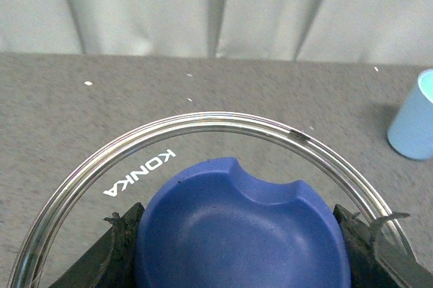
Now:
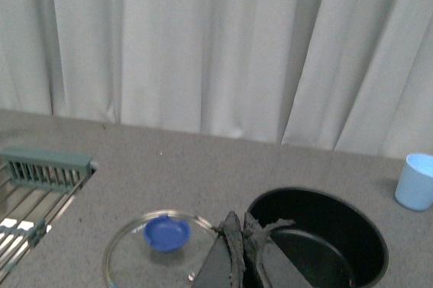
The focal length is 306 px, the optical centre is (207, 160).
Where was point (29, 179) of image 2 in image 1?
out of view
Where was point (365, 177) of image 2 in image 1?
[343, 106]
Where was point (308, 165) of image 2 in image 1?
[258, 95]
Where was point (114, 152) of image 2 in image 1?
out of view
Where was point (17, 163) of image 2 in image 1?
out of view
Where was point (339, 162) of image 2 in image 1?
[305, 82]
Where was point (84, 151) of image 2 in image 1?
out of view
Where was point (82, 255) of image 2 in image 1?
out of view
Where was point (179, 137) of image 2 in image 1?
[44, 65]
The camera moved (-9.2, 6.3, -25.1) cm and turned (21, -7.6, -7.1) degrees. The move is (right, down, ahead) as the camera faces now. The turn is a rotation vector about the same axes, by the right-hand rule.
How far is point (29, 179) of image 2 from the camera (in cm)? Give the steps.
In image 1: out of view, so can't triangulate
Estimated depth ≈ 65.6 cm
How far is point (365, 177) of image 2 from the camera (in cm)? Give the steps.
In image 1: (343, 106)
Lens distortion: small
Without the rotation = (343, 106) rotated by (-21, 7.6, 7.1) degrees = (397, 241)
Disparity in y = 241 - 177 = 64 px
Pixels from centre = 241 - 160 = 81 px
Depth = (focal length · move down - pixels from centre · move ahead) / disparity = (306 · 6.3 - 81 · (-25.1)) / 64 = (1927.8 - (-2033.1)) / 64 = 3960.9 / 64 = 61.9 cm
